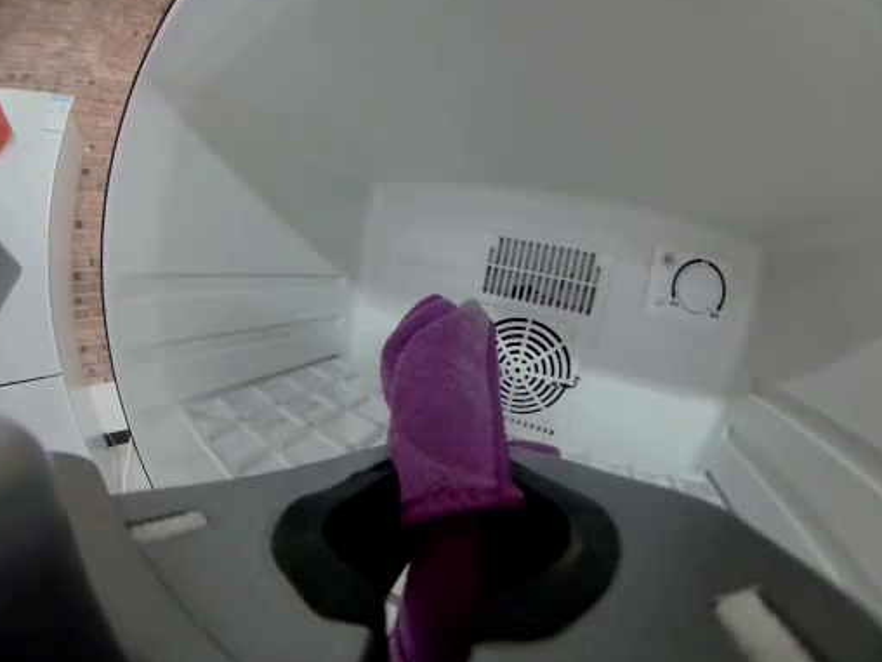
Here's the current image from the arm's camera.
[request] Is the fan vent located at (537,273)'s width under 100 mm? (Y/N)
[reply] Y
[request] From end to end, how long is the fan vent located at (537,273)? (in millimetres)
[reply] 83 mm
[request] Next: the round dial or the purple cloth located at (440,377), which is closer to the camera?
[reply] the purple cloth
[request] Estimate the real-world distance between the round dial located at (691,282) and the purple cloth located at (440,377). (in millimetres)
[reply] 178 mm
